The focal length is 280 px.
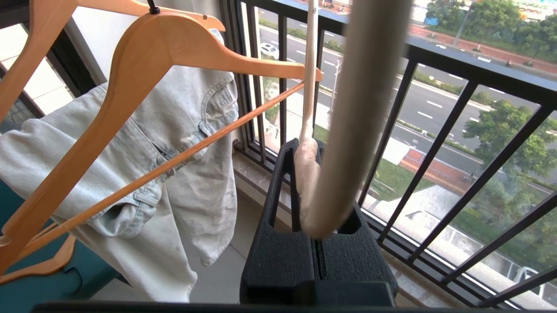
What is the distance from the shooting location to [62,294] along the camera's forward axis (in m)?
0.766

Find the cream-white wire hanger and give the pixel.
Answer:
[309, 87]
